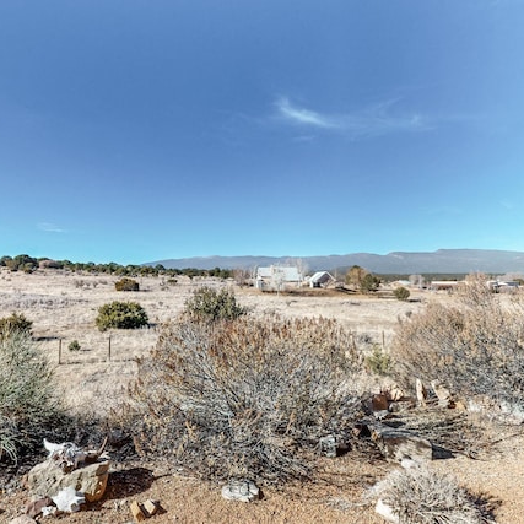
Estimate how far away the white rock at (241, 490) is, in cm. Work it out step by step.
Opposite edges: (221, 489), (261, 494)
Physical span ≈ 40.9 cm
Apparent span = √((261 - 221)² + (494 - 489)²) = 40 px
Focal length ≈ 350 px
Distance from the camera = focal length · physical span / apparent span = 350 · 40.9 / 40 = 357.9 cm
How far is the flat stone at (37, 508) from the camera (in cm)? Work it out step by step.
Opposite edges: (46, 497), (28, 516)
Physical span ≈ 24.3 cm
Apparent span = √((46 - 28)² + (516 - 497)²) = 26 px
Distance from the camera = focal length · physical span / apparent span = 350 · 24.3 / 26 = 327.1 cm
